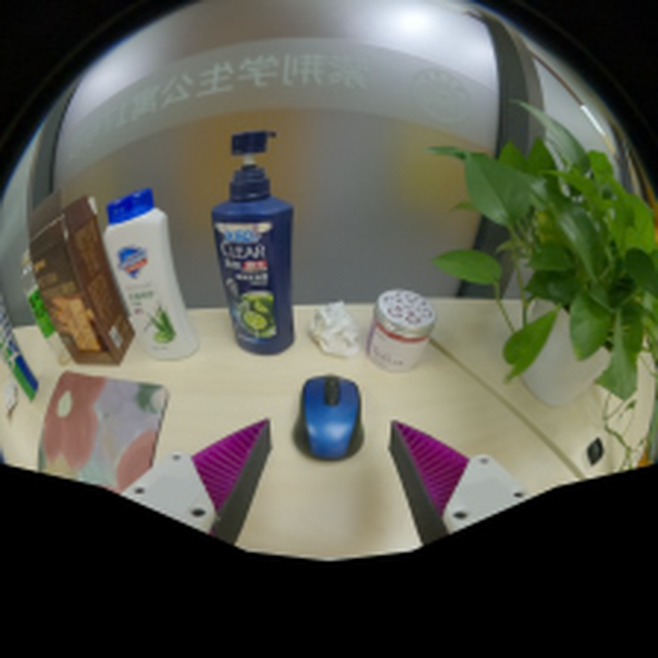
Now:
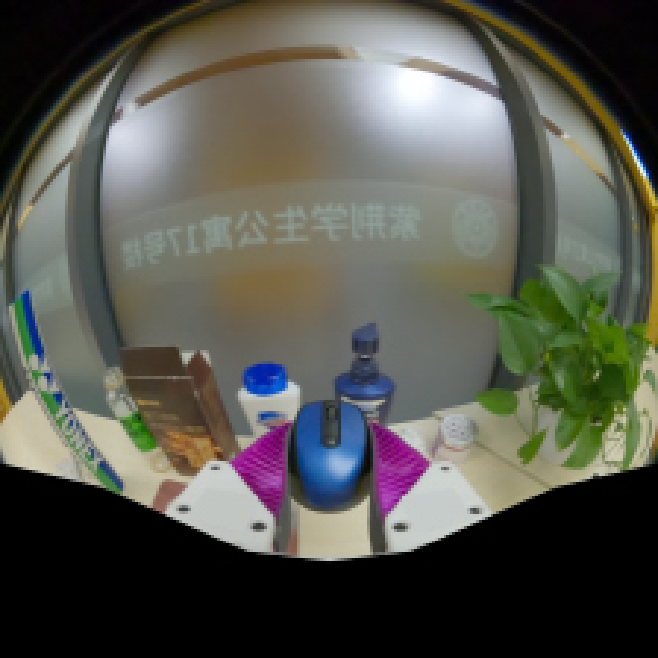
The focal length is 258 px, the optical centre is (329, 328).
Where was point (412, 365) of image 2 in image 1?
[356, 239]
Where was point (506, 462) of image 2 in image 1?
[480, 382]
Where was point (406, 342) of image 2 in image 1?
[348, 205]
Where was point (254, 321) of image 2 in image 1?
[165, 180]
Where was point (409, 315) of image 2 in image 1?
[351, 171]
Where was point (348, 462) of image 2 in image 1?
moved
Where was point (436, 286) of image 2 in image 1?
[388, 141]
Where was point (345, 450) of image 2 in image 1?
moved
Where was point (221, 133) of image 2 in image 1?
out of view
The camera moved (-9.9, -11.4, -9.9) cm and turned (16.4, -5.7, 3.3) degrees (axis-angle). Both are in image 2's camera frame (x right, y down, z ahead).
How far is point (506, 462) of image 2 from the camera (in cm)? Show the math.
In image 1: (480, 382)
Lens distortion: too large to triangulate
Depth by eye ≈ 33.4 cm
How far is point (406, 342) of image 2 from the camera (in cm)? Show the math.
In image 1: (348, 205)
Lens distortion: too large to triangulate
Depth by eye ≈ 51.8 cm
